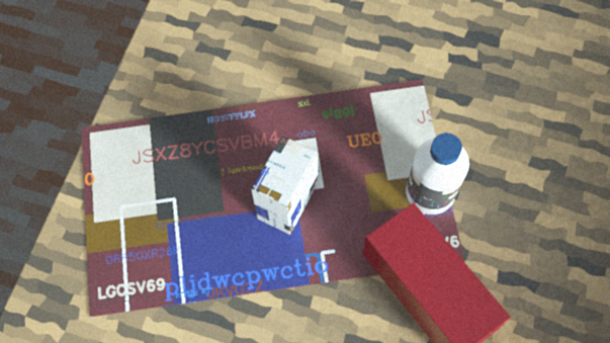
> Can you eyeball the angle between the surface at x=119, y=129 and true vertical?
Around 90 deg
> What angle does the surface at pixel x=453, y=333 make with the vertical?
Around 89 deg
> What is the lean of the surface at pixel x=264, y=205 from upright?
Around 0 deg
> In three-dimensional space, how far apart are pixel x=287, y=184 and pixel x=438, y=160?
Around 151 mm
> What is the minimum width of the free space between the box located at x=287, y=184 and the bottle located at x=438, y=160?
Around 100 mm
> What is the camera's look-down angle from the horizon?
Around 67 deg
